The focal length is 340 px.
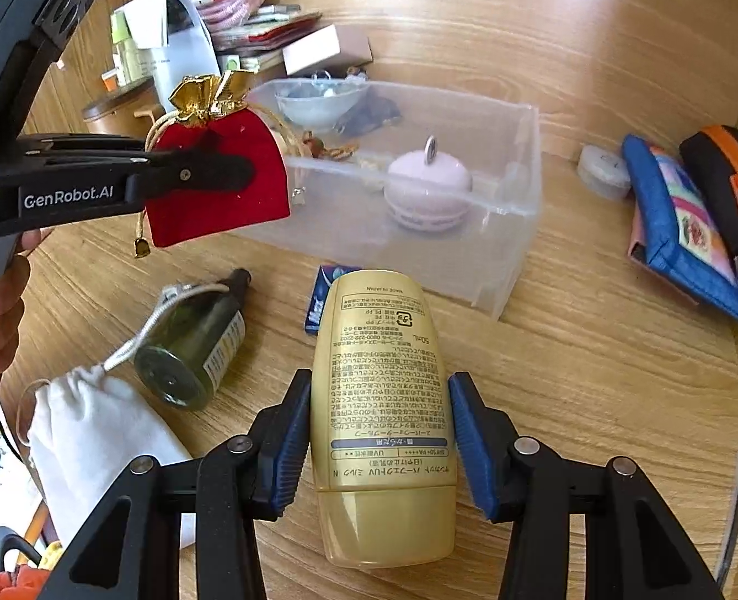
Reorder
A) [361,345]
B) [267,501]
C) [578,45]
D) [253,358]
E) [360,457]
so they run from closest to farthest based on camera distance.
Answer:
[267,501], [360,457], [361,345], [253,358], [578,45]

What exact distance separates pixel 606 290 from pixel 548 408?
109 millimetres

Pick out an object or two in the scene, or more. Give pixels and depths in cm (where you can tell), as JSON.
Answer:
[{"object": "small blue packet", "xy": [319, 298]}, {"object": "pink macaron-shaped case", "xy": [427, 187], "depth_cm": 14.4}, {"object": "dark green glass bottle", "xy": [193, 349]}, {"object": "gold-yellow sunscreen tube", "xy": [386, 399], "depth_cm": 9.9}, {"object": "wooden tabletop", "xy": [579, 371], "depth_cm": 16.4}]

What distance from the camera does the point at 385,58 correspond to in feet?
1.064

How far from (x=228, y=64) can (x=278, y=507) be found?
1.296 ft

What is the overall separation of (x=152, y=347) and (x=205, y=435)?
56 mm

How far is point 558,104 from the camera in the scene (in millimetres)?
278

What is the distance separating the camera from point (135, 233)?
257 mm

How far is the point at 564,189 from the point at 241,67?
0.357 m

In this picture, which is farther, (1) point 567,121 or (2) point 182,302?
(1) point 567,121

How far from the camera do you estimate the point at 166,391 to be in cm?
13.2

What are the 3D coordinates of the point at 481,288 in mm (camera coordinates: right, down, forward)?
(61, -6, 178)

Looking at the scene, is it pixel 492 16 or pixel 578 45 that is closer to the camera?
pixel 578 45

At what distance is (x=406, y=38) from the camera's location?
0.975 feet

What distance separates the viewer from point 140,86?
23.2 cm

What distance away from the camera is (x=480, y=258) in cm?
16.2

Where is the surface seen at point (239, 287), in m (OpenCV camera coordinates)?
(-0.078, -0.008, 0.196)

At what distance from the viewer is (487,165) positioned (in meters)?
0.273
